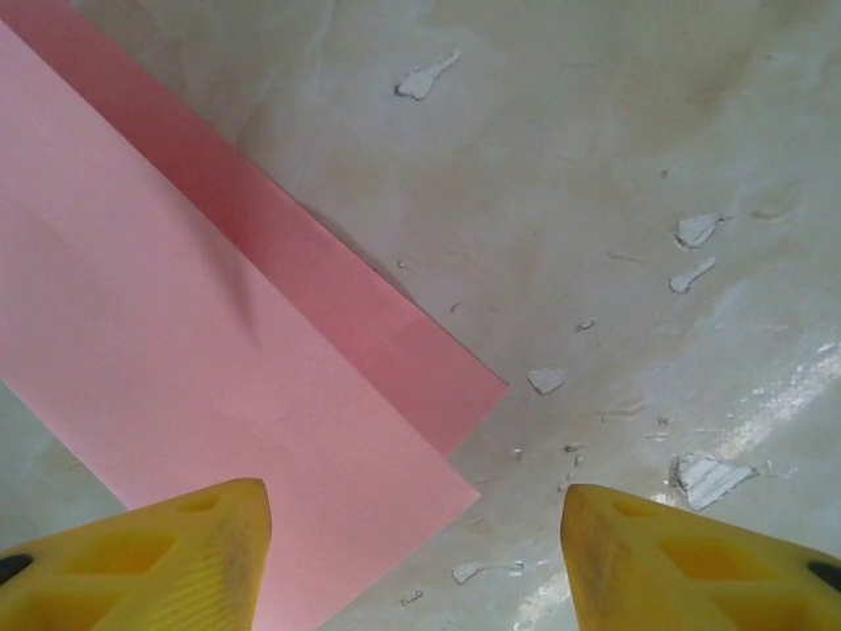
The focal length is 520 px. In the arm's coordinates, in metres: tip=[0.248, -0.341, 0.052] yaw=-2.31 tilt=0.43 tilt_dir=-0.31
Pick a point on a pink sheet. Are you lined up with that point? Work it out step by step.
Pink sheet: pixel (401, 351)
Spot straight below the gripper: (444, 445)
Error right in the image: about -0.012 m
Error up in the image: about 0.023 m
Image right, in the arm's axes = (cos(yaw), sin(yaw)) = (cos(-2.31), sin(-2.31)) = (-0.674, -0.739)
Image up, in the arm's axes = (-sin(yaw), cos(yaw)) = (0.739, -0.674)
Move = error right * image right + error up * image up = -0.012 * (-0.674, -0.739) + 0.023 * (0.739, -0.674) = (0.025, -0.007) m
Target = tip + move = (0.248, -0.341) + (0.025, -0.007) = (0.273, -0.348) m
Distance to move = sqrt(0.025^2 + (-0.007)^2) = 0.026 m
Lined up (within 0.02 m)? 0.026 >= 0.02, so no
